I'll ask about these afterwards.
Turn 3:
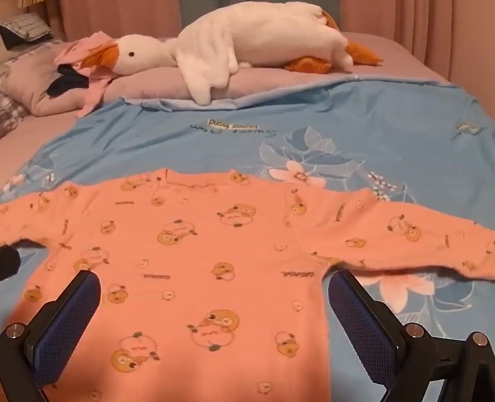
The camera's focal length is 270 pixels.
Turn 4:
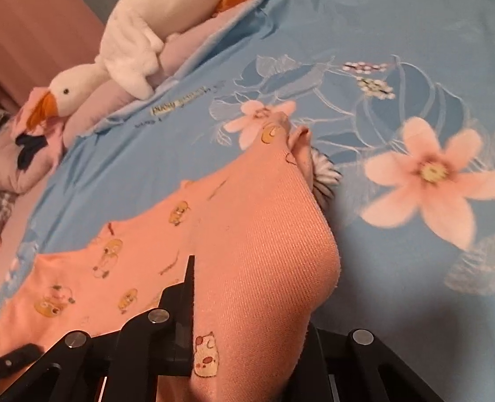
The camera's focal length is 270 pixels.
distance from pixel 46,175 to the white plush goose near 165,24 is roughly 0.592 m
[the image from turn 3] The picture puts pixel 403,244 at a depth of 0.295 m.
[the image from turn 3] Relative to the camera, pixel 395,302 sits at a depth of 0.243 m.
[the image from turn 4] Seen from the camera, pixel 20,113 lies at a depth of 0.689 m.
